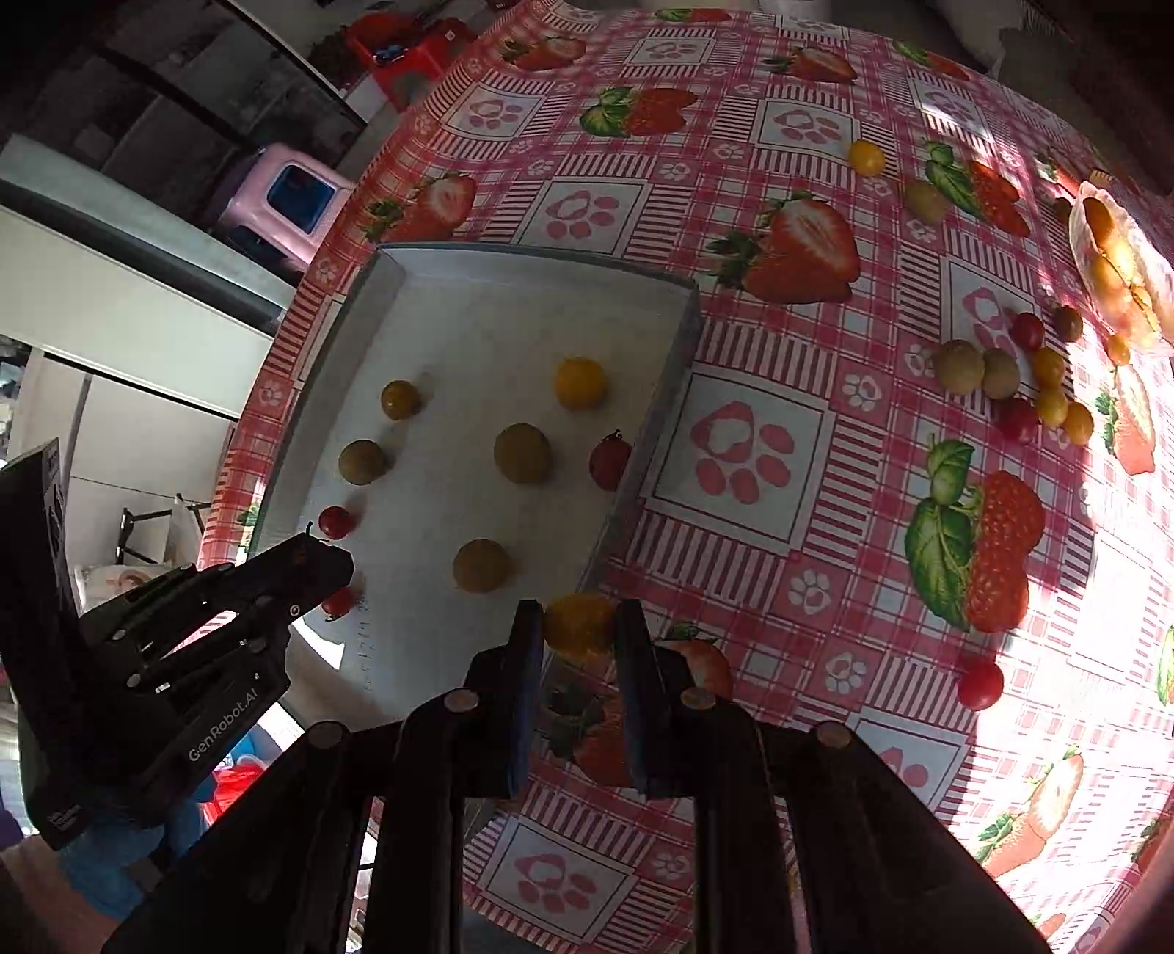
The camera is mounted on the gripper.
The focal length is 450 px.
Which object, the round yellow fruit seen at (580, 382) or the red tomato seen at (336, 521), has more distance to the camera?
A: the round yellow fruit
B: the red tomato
B

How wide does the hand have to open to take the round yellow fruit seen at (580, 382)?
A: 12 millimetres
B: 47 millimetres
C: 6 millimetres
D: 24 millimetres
D

